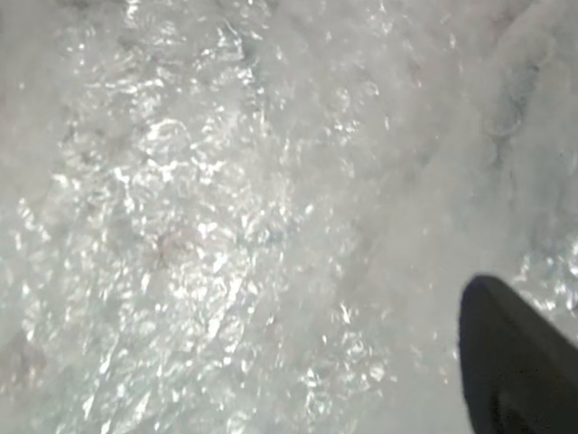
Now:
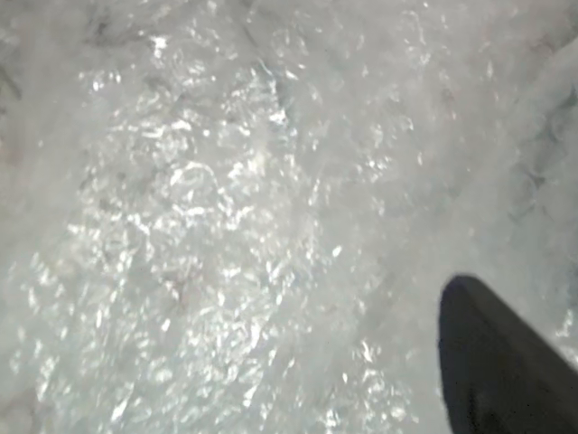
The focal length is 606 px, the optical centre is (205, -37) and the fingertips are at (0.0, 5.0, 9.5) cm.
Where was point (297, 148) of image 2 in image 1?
[265, 107]
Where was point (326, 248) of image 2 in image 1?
[298, 206]
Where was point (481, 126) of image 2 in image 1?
[447, 94]
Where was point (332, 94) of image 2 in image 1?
[297, 56]
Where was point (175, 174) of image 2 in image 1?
[151, 129]
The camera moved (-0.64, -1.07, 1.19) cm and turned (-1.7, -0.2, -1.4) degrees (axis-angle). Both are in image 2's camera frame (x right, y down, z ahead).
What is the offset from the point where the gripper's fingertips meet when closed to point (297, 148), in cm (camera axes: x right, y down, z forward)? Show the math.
In image 1: (265, 107)
Lens distortion: small
Corrected for the turn = (265, 107) rotated by (1.7, 0.2, 1.4) degrees = (263, 90)
Shift in y = 90 - 148 = -58 px
Pixels from centre = 90 - (-37) = 127 px
Depth = (focal length * move down - pixels from centre * move ahead) / shift = (606 * (-1.07) - 127 * 1.19) / (-58) = (-648.42 - 151.13) / (-58) = -799.55 / (-58) = 13.8 cm
Right of the camera ≈ 2.1 cm
Down from the camera ≈ 4.0 cm
From the fingertips = (right, down, depth) - fingertips = (2.1, 4.0, 13.8) - (0.0, 5.0, 9.5) = (2.1, -1.0, 4.3) cm
If I closed now, would that point be between the fingertips? no
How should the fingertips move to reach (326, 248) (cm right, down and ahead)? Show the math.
In image 1: (298, 206)
Lens distortion: small
Corrected for the turn = (298, 206) rotated by (1.7, 0.2, 1.4) degrees = (293, 188)
Shift in y = 188 - 248 = -60 px
Pixels from centre = 188 - (-37) = 225 px
Depth = (focal length * move down - pixels from centre * move ahead) / shift = (606 * (-1.07) - 225 * 1.19) / (-60) = (-648.42 - 267.75) / (-60) = -916.17 / (-60) = 15.3 cm
Right of the camera ≈ 3.1 cm
Down from the camera ≈ 6.7 cm
From the fingertips = (right, down, depth) - fingertips = (3.1, 6.7, 15.3) - (0.0, 5.0, 9.5) = (3.1, 1.7, 5.8) cm
If I closed now, would that point be between the fingertips? no
